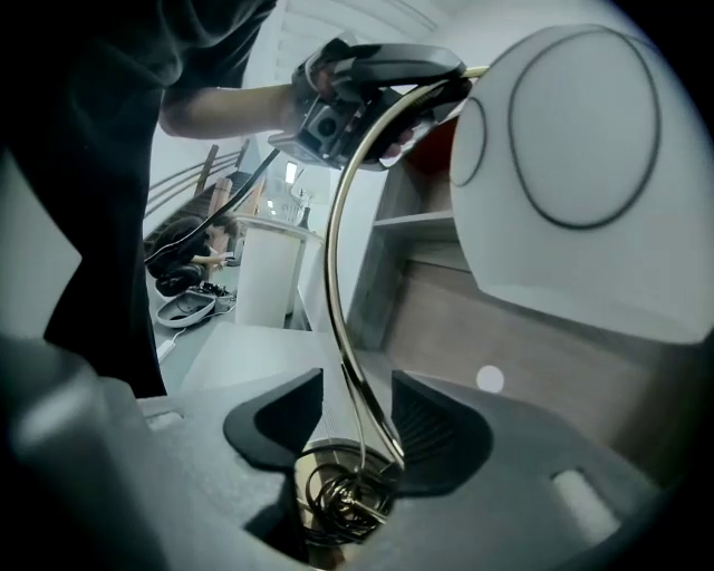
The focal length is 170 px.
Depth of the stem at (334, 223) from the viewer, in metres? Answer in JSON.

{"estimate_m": 0.11}

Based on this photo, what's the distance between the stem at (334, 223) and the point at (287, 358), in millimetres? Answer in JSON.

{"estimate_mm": 323}

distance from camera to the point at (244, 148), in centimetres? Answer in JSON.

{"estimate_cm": 349}

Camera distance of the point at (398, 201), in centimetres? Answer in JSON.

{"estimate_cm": 42}

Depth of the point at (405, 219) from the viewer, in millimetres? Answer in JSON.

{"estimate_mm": 310}

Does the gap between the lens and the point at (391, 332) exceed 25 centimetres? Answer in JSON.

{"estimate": true}

